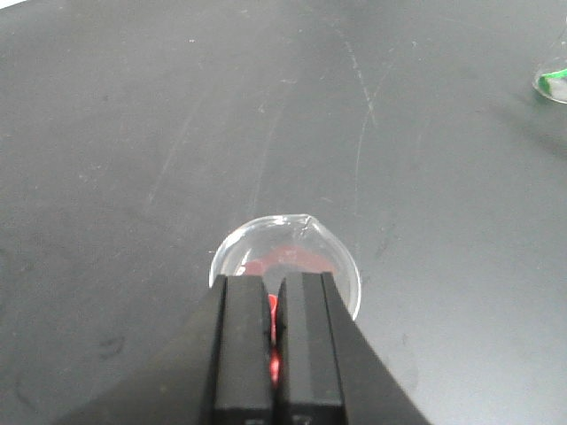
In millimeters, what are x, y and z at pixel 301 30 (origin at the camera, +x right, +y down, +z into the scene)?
(25, -147, 397)

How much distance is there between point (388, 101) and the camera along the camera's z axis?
34.7 cm

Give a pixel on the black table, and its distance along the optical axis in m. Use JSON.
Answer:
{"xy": [134, 134], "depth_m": 0.308}

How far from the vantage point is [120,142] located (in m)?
0.30

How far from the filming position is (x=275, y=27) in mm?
398

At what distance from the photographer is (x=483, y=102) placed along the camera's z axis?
13.96 inches

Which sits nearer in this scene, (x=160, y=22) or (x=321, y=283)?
(x=321, y=283)

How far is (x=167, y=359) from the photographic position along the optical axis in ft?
0.26

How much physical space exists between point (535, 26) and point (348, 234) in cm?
32.5

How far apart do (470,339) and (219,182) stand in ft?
0.57

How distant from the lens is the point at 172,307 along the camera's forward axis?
23.2 cm

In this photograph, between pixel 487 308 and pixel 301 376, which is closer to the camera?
pixel 301 376

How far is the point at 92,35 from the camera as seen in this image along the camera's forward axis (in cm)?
37.3

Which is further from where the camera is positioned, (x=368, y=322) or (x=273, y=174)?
(x=273, y=174)

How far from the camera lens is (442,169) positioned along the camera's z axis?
308 mm

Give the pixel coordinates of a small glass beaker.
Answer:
[231, 251]

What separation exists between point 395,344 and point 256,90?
211 millimetres

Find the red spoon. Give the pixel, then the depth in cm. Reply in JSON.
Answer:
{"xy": [285, 260], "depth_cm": 24.6}

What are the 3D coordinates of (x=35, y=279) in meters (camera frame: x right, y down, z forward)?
(-0.129, 0.047, 0.238)

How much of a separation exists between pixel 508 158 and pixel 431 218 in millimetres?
89
